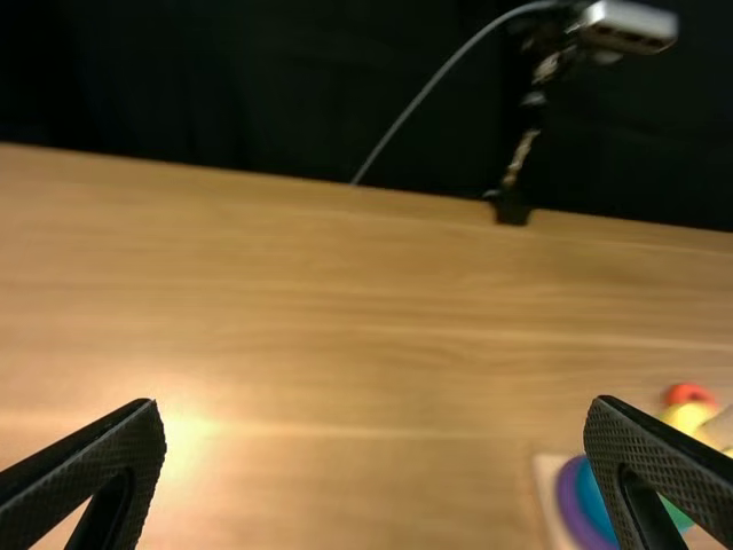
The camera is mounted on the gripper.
Q: Guess how far the surface at (x=150, y=75) is from the lens.
Options: 64.9cm | 32.7cm
A: 64.9cm
Q: is the surface at (x=551, y=190) further away than 150cm from cam
Options: Yes | No
A: No
Q: Work out how far the surface at (x=490, y=348) is from the camera's viewpoint.
Options: 25.0cm | 80.5cm | 13.9cm | 44.9cm
A: 44.9cm
Q: what is distance of the surface at (x=338, y=494) to the camera
Options: 66.5cm | 32.5cm | 46.5cm
A: 32.5cm
Q: In this picture, how far from the camera is the surface at (x=402, y=364)?
Options: 23.3cm | 75.0cm | 13.0cm | 41.8cm
A: 41.8cm
Q: Depth estimate for the surface at (x=38, y=224), please.
Options: 27.0cm | 46.3cm
A: 46.3cm
Q: Let me know the depth of the surface at (x=457, y=160).
Options: 45.6cm | 119.5cm | 73.8cm | 193.5cm
A: 73.8cm
